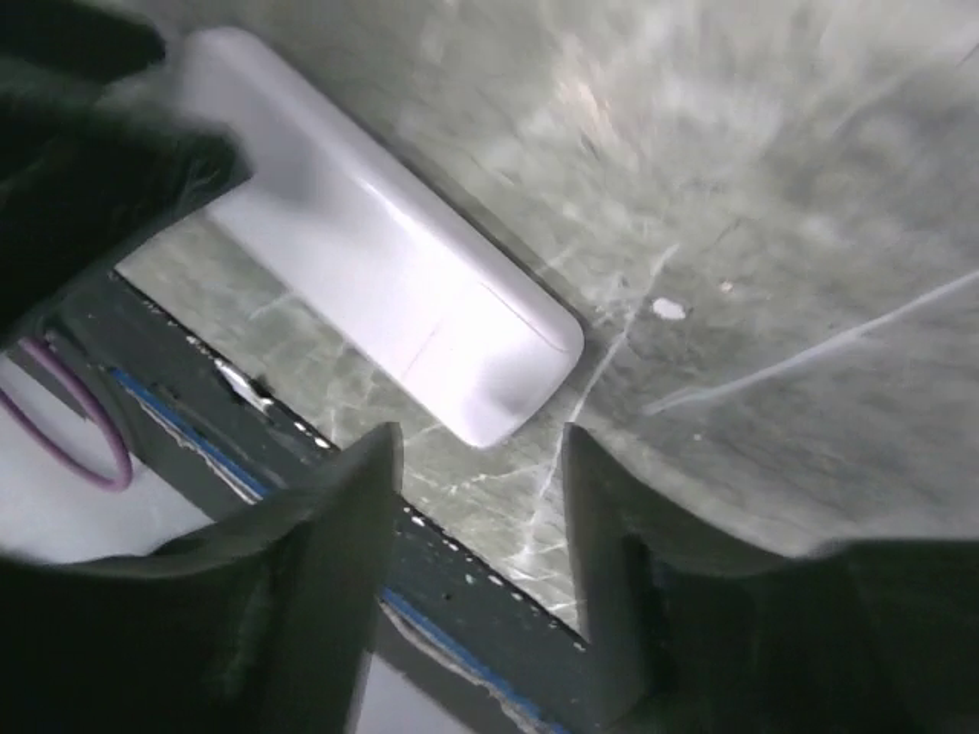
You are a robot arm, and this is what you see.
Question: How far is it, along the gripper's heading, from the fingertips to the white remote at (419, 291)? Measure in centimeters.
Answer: 3.7

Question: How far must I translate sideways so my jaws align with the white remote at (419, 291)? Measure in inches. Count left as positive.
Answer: +0.7

